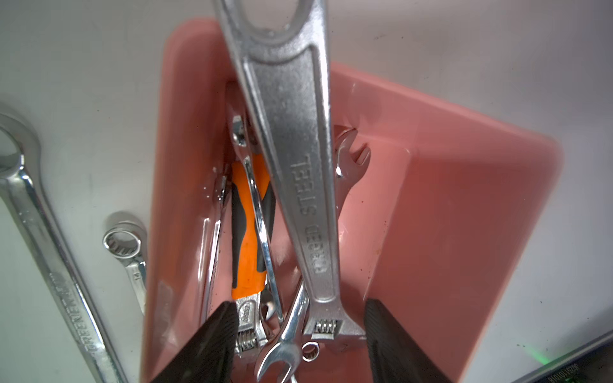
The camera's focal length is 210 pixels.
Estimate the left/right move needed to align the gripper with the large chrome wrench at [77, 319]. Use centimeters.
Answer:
left 16.3 cm
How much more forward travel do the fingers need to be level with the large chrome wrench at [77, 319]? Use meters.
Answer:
about 0.036 m
